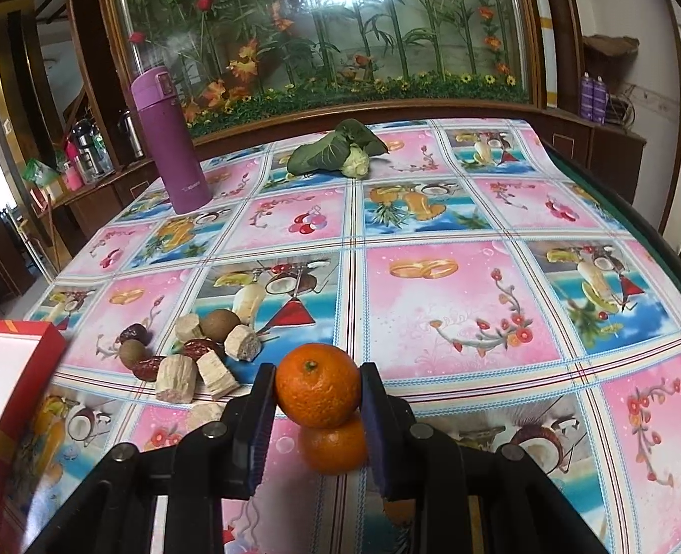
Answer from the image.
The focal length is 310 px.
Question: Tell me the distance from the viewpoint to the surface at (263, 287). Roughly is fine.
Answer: 24 cm

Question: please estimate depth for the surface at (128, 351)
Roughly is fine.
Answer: 18 cm

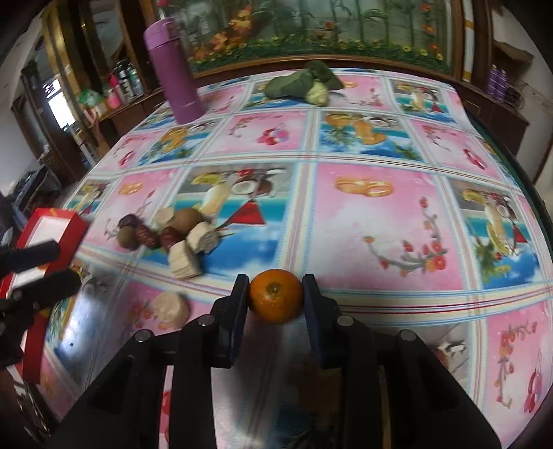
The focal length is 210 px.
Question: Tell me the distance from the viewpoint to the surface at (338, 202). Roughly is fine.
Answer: 17 cm

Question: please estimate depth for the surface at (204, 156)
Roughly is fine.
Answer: 25 cm

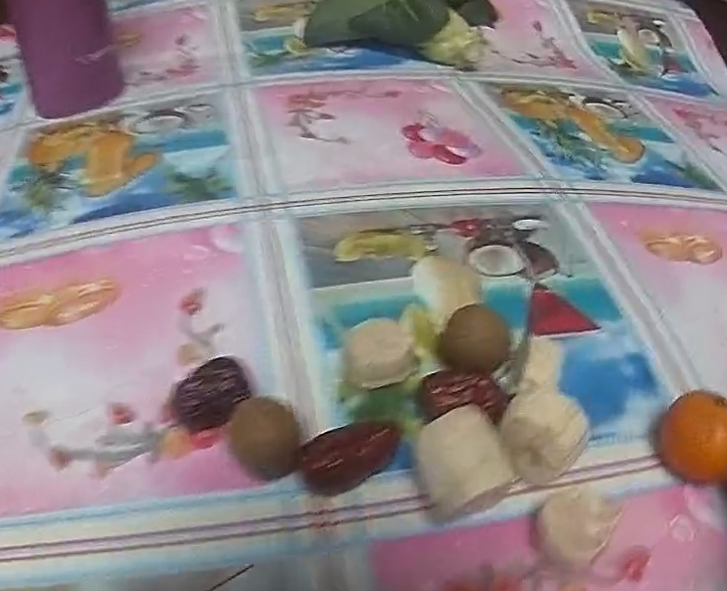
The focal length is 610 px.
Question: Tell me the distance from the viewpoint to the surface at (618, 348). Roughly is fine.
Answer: 22 cm

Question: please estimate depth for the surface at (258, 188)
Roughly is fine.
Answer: 28 cm

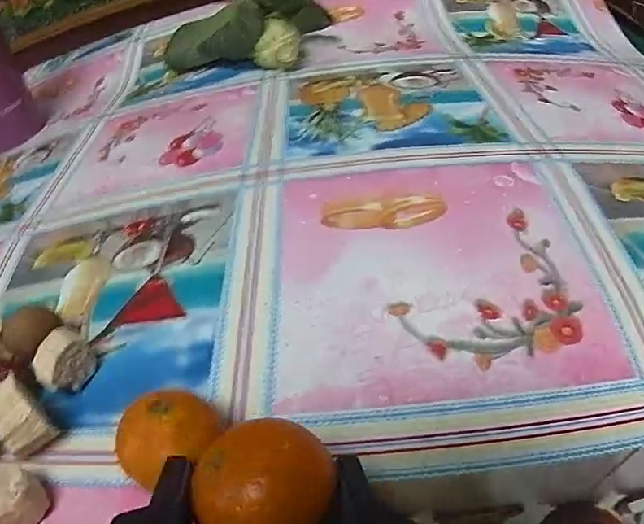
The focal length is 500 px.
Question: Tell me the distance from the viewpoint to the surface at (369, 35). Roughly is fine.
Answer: 40 cm

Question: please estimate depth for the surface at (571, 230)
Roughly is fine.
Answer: 19 cm

